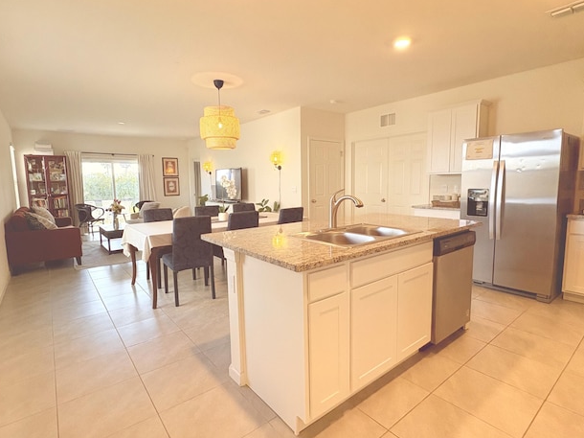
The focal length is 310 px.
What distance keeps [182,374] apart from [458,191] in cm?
410

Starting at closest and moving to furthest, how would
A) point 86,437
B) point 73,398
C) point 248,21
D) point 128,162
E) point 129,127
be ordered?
point 86,437 < point 73,398 < point 248,21 < point 129,127 < point 128,162

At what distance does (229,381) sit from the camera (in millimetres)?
2018

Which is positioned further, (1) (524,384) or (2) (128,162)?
(2) (128,162)

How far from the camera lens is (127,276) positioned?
168 inches

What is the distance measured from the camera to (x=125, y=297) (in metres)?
3.49

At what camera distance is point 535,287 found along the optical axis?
126 inches

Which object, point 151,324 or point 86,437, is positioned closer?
point 86,437

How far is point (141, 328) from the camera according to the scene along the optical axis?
2763 millimetres

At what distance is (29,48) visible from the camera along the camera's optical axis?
289 cm

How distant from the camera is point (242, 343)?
193 centimetres

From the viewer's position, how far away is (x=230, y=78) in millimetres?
3787

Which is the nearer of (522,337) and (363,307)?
(363,307)

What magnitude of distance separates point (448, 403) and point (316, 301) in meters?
1.06

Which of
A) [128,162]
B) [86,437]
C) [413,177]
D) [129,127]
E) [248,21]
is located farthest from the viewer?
[128,162]

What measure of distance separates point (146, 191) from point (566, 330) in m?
9.54

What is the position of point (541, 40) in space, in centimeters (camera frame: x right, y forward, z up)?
(231, 287, 165)

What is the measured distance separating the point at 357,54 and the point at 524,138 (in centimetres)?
189

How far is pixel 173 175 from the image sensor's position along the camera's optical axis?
978 centimetres

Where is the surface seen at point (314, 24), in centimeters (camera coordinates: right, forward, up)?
(18, 253, 159)

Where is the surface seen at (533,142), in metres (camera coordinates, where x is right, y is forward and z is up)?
(2.39, 3.08, 0.76)

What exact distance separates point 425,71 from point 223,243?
3.27 m

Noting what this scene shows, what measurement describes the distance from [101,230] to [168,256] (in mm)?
3424
